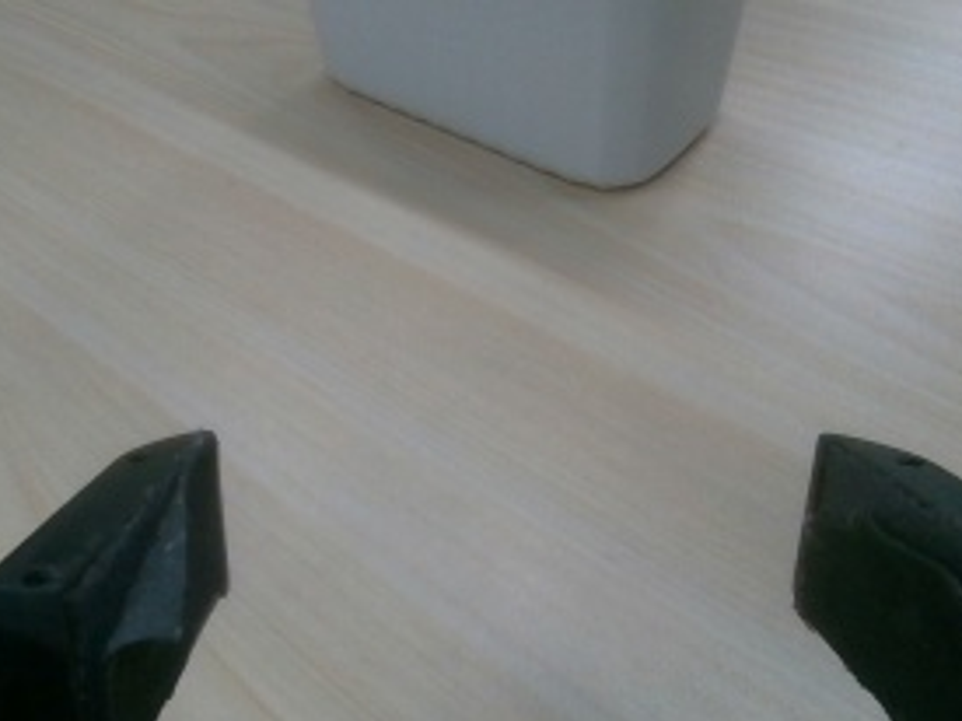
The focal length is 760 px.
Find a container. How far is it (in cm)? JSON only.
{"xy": [578, 82], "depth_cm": 21.0}
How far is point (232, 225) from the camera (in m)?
0.246
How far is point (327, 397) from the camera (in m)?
0.201
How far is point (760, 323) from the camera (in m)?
0.202
